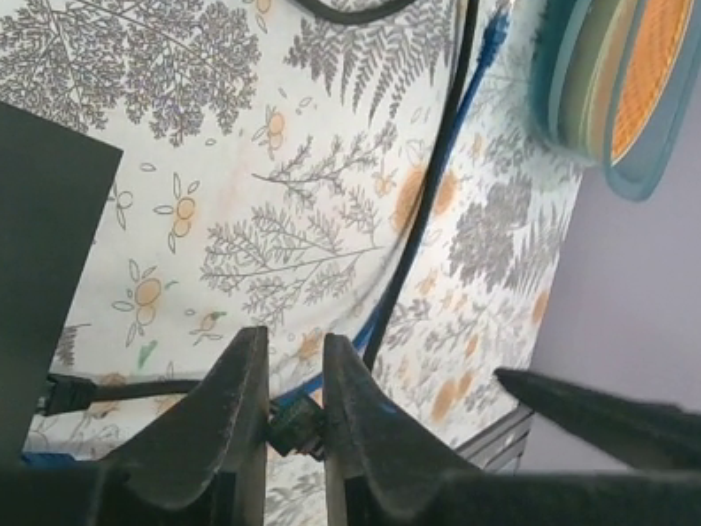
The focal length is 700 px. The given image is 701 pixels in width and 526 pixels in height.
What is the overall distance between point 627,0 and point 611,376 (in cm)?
44.0

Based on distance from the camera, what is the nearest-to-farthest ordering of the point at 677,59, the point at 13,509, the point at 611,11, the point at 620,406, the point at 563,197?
1. the point at 13,509
2. the point at 620,406
3. the point at 611,11
4. the point at 677,59
5. the point at 563,197

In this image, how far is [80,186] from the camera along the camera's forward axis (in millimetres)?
202

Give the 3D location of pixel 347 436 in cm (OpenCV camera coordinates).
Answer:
(0.0, 2.2, 8.9)

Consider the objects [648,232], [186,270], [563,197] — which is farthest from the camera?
[648,232]

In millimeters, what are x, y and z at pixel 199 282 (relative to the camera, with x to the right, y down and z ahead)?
(-66, 8, 297)

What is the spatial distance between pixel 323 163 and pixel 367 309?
118 millimetres

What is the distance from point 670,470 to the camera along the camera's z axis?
171 millimetres

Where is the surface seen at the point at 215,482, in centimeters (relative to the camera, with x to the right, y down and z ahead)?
(-1.4, 2.2, 7.0)

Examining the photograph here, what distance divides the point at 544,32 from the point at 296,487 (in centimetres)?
37.9

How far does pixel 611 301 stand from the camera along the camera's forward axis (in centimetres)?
78.9

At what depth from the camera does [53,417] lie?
0.821ft

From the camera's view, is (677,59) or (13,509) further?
(677,59)

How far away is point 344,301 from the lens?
407 millimetres

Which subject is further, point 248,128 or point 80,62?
point 248,128

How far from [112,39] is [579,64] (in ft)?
1.275

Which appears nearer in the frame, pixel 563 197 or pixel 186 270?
pixel 186 270

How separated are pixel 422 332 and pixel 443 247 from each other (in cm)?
6.5

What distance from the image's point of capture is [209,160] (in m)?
0.281

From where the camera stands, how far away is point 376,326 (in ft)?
1.460

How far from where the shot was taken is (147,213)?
261 millimetres

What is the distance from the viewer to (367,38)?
34.9 centimetres

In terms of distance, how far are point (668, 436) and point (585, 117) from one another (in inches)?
16.13
